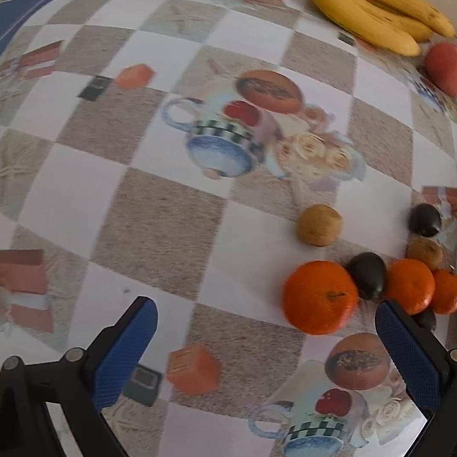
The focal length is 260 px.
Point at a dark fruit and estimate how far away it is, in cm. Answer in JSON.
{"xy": [425, 222], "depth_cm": 16.6}
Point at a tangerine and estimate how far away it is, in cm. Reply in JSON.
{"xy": [448, 299], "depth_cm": 14.1}
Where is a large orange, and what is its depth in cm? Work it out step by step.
Pixel: (320, 294)
Edges: (299, 329), (338, 264)
Apparent span = sqrt((338 - 299)**2 + (329 - 264)**2) = 76 px
Real span ~ 3.8 cm
Distance = focal length * real span / apparent span = 260 * 3.8 / 76 = 13.0 cm
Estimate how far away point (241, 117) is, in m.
0.169
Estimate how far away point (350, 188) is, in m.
0.175
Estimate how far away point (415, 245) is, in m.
0.162
